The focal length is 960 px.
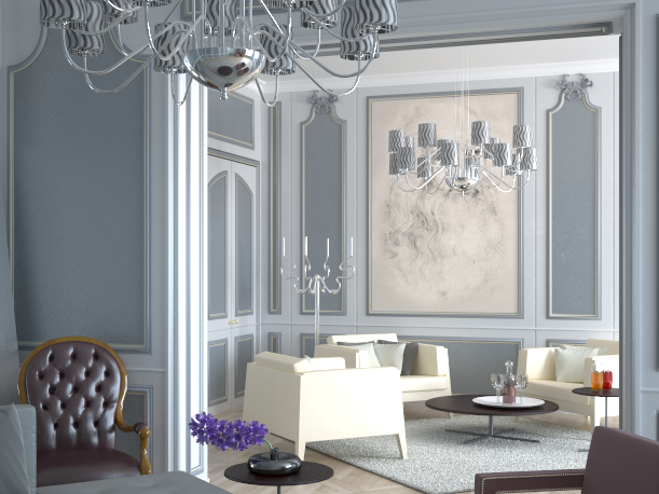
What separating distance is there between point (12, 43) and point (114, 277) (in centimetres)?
133

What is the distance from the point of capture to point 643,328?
392 cm

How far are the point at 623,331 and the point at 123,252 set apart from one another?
234cm

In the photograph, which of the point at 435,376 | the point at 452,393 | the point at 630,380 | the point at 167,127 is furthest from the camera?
the point at 452,393

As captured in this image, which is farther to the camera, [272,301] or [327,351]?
[272,301]

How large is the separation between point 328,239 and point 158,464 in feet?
11.9

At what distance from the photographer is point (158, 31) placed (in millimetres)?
2816

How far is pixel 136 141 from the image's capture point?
463 centimetres

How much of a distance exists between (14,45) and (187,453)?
88.0 inches

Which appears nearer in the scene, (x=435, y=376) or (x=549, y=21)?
(x=549, y=21)

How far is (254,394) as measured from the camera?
5976 mm

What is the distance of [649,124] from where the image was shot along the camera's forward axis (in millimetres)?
3929

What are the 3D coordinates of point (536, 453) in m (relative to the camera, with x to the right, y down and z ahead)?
(1.27, 1.27, 5.87)

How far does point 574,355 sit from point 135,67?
12.9 feet

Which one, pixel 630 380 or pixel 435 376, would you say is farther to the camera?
pixel 435 376

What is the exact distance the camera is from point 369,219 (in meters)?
8.03

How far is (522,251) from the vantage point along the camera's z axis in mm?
7657

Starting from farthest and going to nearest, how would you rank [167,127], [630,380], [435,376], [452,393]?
[452,393], [435,376], [167,127], [630,380]

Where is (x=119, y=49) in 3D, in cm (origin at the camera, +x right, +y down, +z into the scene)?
(-103, -97, 466)

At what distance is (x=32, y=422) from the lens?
330 cm

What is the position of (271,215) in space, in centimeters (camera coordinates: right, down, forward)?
(-51, -28, 829)

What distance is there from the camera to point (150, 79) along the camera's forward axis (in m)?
4.60

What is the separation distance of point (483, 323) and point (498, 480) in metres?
4.60
